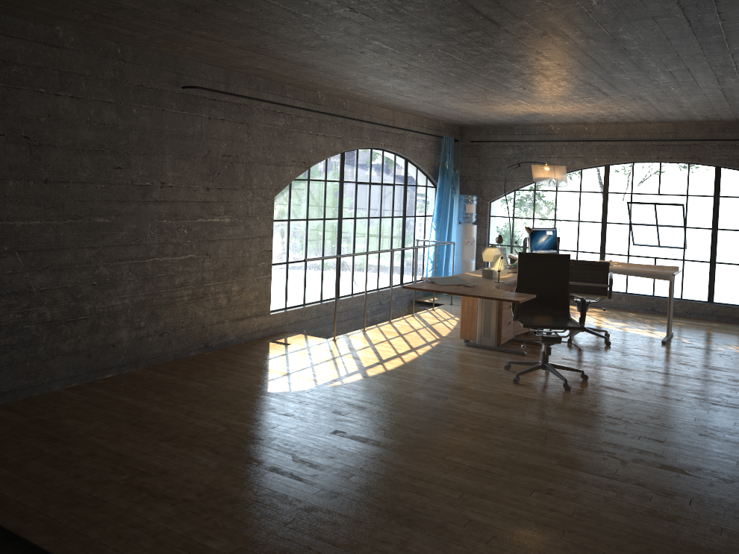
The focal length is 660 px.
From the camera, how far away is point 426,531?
3.02 m

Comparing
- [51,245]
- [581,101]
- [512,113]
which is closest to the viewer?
[51,245]

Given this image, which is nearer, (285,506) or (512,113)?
(285,506)

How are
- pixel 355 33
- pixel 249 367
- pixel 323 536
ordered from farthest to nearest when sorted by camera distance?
pixel 249 367 > pixel 355 33 > pixel 323 536

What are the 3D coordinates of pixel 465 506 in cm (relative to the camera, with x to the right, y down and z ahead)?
(46, 109, 326)

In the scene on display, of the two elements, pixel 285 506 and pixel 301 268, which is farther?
pixel 301 268

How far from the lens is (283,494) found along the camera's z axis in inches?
130

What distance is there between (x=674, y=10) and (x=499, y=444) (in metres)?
2.65

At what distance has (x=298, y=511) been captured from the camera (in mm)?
3142

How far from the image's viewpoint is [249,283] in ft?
20.7

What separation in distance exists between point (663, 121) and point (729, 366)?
3.55 metres

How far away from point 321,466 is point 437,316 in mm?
4527

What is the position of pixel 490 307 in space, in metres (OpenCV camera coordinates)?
(1.16, 0.29, 6.38)

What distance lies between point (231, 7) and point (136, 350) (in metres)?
2.85

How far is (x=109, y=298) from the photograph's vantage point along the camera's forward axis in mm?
4983

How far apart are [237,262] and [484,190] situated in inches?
194

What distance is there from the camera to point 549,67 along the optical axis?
200 inches

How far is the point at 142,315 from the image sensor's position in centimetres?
527

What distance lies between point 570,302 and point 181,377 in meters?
6.04

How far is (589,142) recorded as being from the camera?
29.5 ft

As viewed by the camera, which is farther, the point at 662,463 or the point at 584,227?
the point at 584,227

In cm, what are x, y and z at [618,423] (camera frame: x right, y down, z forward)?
(165, 97, 450)

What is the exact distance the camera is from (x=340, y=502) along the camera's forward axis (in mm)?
3246
